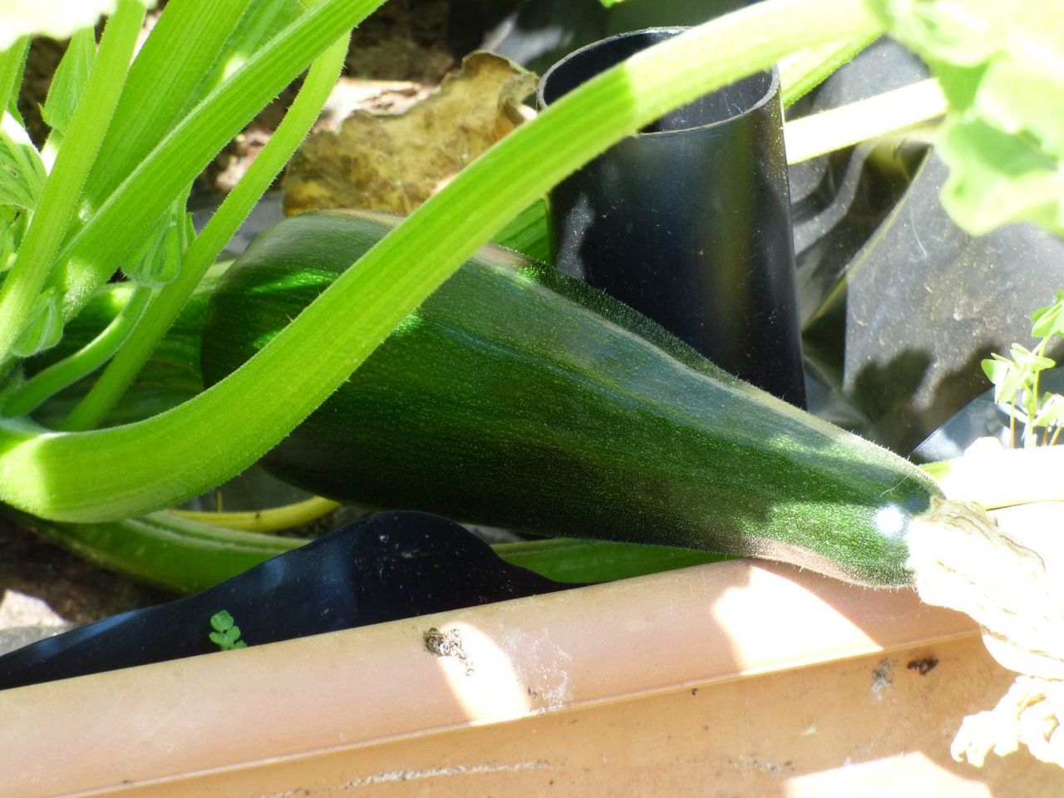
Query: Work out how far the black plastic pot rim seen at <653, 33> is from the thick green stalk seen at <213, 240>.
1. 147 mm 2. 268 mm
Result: 1. 147 mm
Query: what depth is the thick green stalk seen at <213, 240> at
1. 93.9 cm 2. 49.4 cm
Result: 2. 49.4 cm
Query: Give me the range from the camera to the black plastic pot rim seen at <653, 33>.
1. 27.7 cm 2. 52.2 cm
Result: 2. 52.2 cm
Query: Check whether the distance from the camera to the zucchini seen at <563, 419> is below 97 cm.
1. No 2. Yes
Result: 2. Yes
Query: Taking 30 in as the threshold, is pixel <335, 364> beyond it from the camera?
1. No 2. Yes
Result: 1. No
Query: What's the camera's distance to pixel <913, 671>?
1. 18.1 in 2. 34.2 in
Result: 1. 18.1 in
